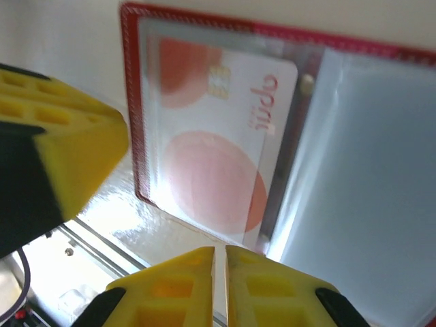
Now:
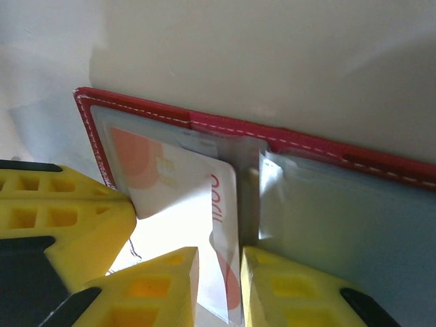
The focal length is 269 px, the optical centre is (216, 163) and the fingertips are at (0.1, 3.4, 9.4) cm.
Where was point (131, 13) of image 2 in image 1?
out of view
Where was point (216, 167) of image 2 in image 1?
[279, 69]
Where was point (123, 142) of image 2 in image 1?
[172, 54]
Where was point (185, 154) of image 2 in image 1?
[247, 58]
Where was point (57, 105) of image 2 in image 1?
[88, 35]
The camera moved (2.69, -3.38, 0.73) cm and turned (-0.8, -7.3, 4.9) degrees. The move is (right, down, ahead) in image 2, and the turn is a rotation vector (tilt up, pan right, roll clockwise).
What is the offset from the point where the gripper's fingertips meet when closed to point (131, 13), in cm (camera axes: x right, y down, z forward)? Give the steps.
In image 1: out of view, so can't triangulate
Depth by eye ≈ 7.5 cm
Right of the camera = (x - centre x) · depth / focal length = (131 - 216) · 7.5 / 269 = -2.4 cm
Down from the camera = (y - centre y) · depth / focal length = (13 - 163) · 7.5 / 269 = -4.2 cm
From the fingertips = (right, down, depth) - fingertips = (-2.4, -4.2, 7.5) - (0.1, 3.4, 9.4) = (-2.5, -7.6, -1.9) cm
Between the fingers? no
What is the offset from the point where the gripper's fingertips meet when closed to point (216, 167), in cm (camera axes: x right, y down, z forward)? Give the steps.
In image 1: (279, 69)
Lens distortion: small
Corrected for the turn = (279, 69) rotated by (0.8, 7.3, -4.9) degrees = (308, 54)
Parallax in y = 54 - 167 = -113 px
Pixels from centre = 54 - 163 = -109 px
Depth = (focal length · move down - pixels from centre · move ahead) / parallax = (269 · (-3.38) - (-109) · 0.73) / (-113) = (-909.22 - (-79.57)) / (-113) = -829.65 / (-113) = 7.3 cm
Right of the camera = (x - centre x) · depth / focal length = (216 - 216) · 7.3 / 269 = 0.0 cm
Down from the camera = (y - centre y) · depth / focal length = (167 - 163) · 7.3 / 269 = 0.1 cm
From the fingertips = (right, down, depth) - fingertips = (0.0, 0.1, 7.3) - (0.1, 3.4, 9.4) = (-0.1, -3.3, -2.1) cm
Between the fingers? no
